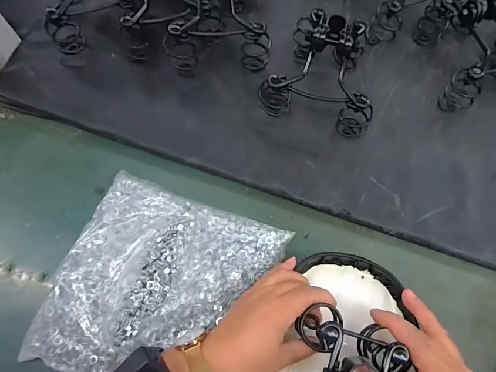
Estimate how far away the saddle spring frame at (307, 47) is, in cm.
47.2
